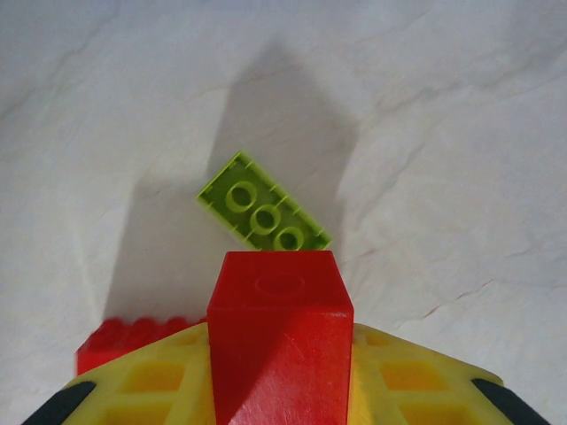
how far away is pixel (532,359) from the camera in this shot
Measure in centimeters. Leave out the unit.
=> 22.2
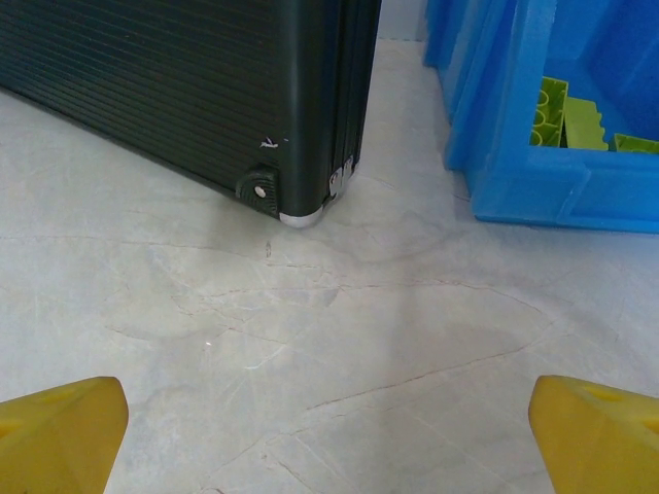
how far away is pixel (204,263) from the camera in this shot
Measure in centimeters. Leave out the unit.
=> 19.8
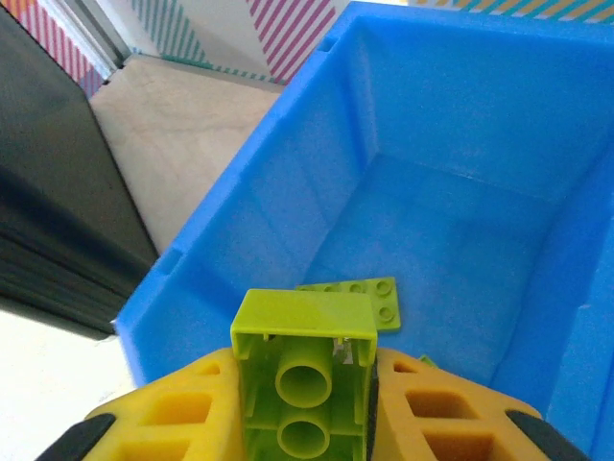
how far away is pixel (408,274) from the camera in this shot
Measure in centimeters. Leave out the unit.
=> 24.0
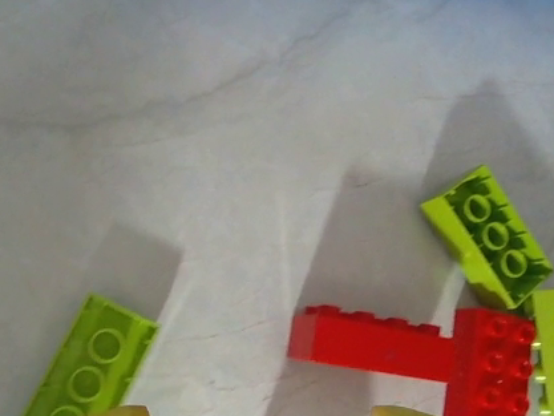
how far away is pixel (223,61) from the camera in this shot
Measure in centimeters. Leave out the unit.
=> 25.3
